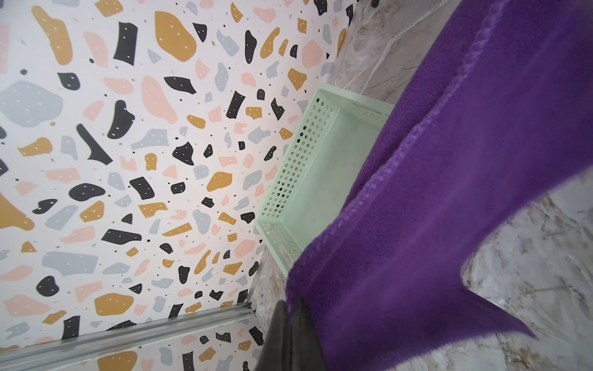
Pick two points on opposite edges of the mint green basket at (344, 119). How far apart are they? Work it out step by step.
Physical size ≈ 33.2 cm
Opposite edges: (273, 256), (356, 94)
Size in pixels = √((356 - 273)² + (256 - 94)²) = 182 px
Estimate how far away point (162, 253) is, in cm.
45.9
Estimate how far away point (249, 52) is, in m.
0.41
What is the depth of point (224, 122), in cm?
43.2
